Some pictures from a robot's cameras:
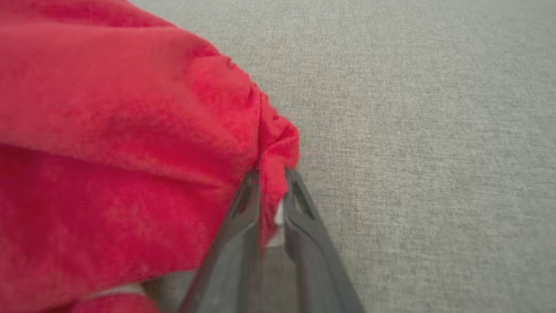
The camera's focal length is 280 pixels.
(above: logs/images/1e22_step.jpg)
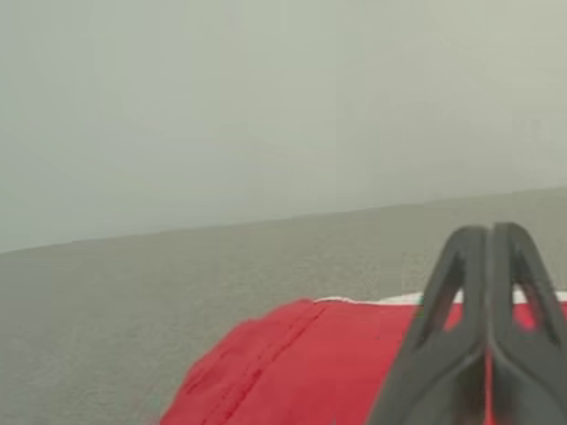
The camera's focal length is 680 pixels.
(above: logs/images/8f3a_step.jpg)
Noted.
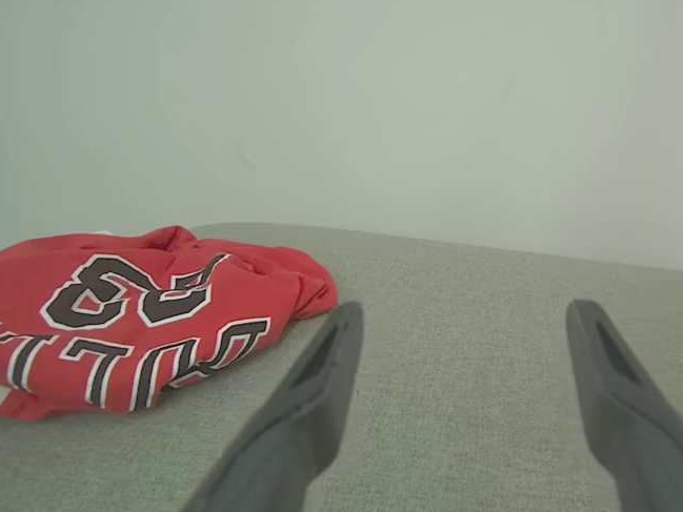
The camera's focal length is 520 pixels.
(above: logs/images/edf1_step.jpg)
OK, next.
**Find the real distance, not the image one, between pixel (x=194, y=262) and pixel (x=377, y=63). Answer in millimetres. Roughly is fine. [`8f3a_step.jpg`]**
243 millimeters

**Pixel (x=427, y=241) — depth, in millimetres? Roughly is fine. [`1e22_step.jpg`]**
95 millimeters

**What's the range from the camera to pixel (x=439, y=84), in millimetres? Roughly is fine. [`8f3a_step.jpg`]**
592 millimeters

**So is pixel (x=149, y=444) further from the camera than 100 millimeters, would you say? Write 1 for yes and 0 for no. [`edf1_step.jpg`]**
1

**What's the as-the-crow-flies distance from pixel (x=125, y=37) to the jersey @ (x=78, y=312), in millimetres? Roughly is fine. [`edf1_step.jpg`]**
469 millimeters

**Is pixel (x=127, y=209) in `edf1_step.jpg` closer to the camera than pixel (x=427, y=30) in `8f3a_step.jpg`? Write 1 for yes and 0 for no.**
0

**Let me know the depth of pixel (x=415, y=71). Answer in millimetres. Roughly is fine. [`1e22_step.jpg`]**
148 millimeters

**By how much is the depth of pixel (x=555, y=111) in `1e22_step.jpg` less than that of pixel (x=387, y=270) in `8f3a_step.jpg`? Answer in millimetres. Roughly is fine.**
264 millimeters

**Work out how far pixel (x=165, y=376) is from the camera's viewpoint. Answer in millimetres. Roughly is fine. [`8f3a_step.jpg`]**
373 millimeters

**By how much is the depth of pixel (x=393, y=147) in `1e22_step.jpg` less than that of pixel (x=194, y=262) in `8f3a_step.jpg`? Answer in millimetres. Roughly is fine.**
383 millimeters

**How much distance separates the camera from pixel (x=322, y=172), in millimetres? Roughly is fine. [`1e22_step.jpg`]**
114 millimeters

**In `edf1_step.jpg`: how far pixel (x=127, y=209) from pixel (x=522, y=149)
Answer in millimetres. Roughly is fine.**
524 millimeters

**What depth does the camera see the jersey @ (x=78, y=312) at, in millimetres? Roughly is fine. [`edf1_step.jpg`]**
311 millimeters

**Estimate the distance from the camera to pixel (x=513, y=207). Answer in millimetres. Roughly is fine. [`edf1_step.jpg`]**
612 millimeters

